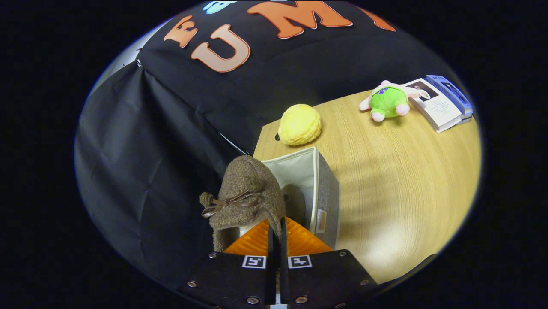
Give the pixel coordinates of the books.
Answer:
(443, 103)

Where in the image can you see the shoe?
(246, 193)

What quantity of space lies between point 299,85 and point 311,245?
2.225 ft

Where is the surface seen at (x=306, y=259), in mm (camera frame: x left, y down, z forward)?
(-17, 70, 63)

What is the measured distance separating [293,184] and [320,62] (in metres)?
0.569

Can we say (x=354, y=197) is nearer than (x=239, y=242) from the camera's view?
No

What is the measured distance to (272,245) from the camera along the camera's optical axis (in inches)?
3.55

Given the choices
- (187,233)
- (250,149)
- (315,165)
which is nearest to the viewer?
(315,165)

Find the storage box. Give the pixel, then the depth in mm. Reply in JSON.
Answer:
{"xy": [319, 189], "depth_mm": 199}

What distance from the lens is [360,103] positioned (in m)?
0.412

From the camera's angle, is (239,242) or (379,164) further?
(379,164)

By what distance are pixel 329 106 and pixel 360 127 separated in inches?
8.48

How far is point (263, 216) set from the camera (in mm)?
138

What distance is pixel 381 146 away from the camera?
0.317 m

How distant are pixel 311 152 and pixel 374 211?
21.8 cm

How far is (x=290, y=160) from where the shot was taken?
268 mm

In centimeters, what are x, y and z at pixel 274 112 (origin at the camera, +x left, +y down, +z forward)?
(2.0, -30.1, 73.3)

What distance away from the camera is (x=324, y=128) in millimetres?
489

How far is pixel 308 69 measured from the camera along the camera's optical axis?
0.481m

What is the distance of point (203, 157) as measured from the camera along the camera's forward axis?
2.436ft
